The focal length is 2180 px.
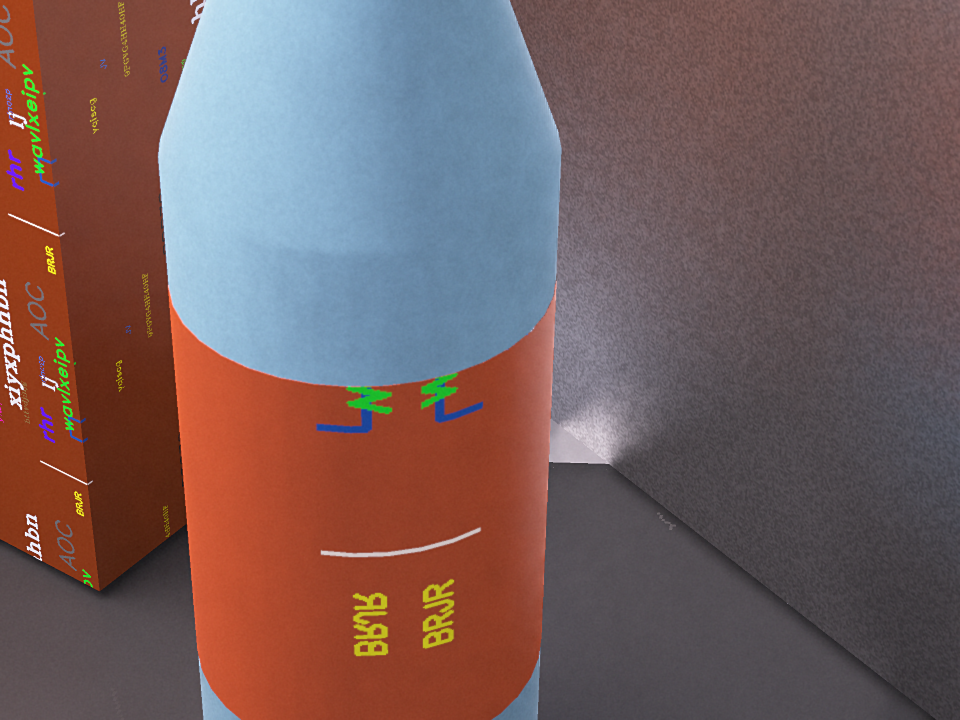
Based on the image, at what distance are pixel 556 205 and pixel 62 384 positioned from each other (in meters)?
0.13

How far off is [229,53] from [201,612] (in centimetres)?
10.5

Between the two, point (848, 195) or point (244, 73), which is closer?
point (244, 73)

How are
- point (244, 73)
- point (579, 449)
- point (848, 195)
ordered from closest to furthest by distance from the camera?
point (244, 73) < point (848, 195) < point (579, 449)

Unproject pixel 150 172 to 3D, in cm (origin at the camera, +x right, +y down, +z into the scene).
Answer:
(-6.2, -3.5, 41.3)

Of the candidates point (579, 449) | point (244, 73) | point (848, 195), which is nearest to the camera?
point (244, 73)

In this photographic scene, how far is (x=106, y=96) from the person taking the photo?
395 millimetres

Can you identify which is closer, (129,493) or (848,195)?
(848,195)

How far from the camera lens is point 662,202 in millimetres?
436

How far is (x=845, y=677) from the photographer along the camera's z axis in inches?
17.03

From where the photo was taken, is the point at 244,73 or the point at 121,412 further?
the point at 121,412

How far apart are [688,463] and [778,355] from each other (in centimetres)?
4.6

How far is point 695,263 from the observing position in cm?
43.4

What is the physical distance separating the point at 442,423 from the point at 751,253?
0.12 metres

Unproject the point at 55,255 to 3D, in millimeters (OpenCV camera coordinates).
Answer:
(-78, -19, 401)

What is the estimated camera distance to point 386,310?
1.008ft

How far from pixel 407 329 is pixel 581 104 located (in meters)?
0.15

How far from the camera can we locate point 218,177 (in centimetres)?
30.6

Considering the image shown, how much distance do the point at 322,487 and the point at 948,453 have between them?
0.13 meters

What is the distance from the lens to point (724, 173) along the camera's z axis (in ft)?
1.37

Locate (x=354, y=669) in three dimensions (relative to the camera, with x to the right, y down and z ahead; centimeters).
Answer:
(-2.0, 4.9, 34.7)

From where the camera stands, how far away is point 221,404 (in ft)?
1.07

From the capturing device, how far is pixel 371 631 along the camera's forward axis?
34.2 centimetres
